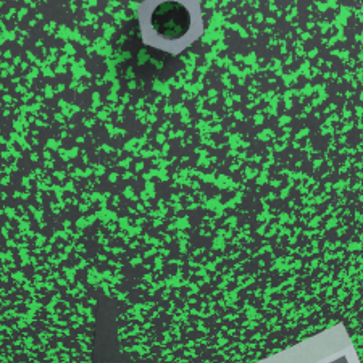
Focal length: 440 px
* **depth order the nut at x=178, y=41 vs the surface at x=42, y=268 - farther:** The surface at x=42, y=268.
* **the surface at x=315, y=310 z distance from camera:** 27.0 cm.
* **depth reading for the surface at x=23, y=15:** 17.6 cm.
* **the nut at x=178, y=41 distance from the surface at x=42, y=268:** 14.5 cm.
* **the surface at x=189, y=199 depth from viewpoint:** 22.4 cm.
